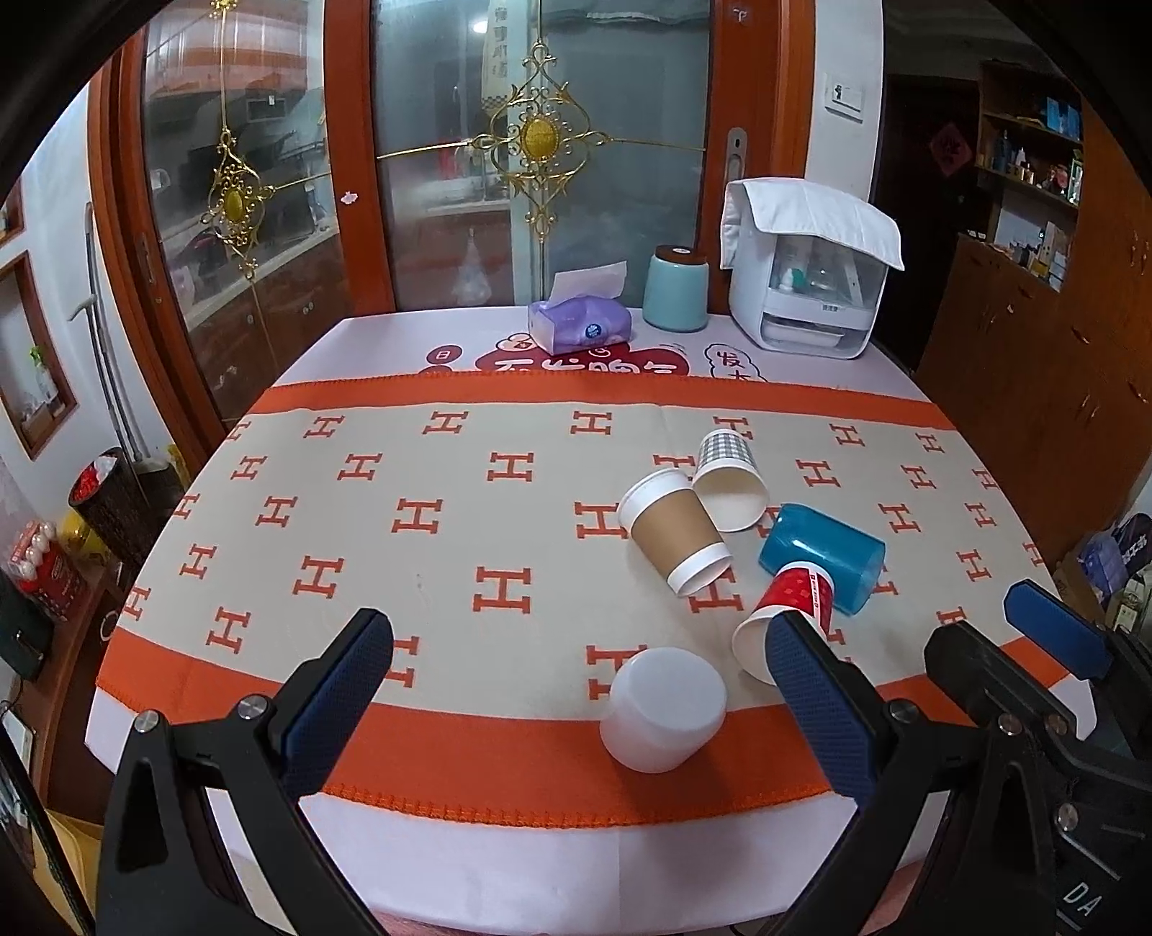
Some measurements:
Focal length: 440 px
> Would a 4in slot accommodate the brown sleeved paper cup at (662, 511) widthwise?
Yes
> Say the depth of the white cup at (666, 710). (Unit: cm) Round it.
About 20cm
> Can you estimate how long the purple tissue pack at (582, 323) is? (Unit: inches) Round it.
About 6in
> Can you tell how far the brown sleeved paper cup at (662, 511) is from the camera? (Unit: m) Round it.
About 0.33m
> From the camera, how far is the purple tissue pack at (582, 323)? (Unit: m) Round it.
About 0.62m
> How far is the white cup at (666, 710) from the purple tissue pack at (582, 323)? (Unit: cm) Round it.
About 55cm
